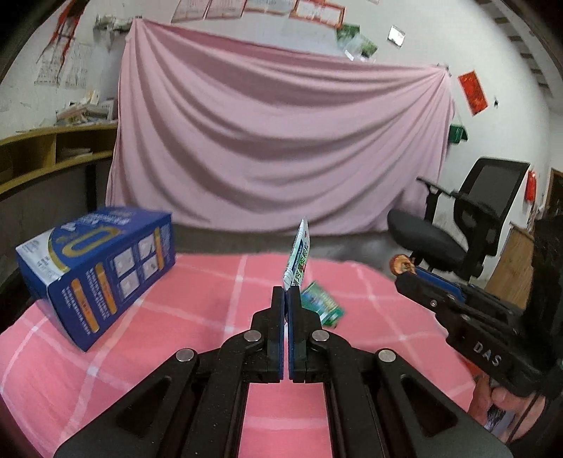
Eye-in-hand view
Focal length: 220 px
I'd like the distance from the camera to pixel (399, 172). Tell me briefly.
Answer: Pixel (399, 172) lies at roughly 100.4 centimetres from the camera.
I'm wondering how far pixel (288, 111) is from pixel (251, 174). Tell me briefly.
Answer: The distance of pixel (251, 174) from pixel (288, 111) is about 34.0 centimetres.
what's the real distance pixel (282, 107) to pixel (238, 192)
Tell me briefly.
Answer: The real-world distance between pixel (282, 107) and pixel (238, 192) is approximately 45.0 centimetres.
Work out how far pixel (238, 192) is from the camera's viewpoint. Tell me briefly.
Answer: The depth of pixel (238, 192) is 96.2 centimetres.
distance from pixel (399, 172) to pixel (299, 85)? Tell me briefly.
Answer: Measured point to point, pixel (399, 172) and pixel (299, 85) are 68.0 centimetres apart.
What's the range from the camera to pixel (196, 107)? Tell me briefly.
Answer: Pixel (196, 107) has a depth from the camera of 77.9 centimetres.
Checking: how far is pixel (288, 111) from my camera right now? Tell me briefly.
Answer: Looking through the camera, pixel (288, 111) is about 86.3 centimetres away.
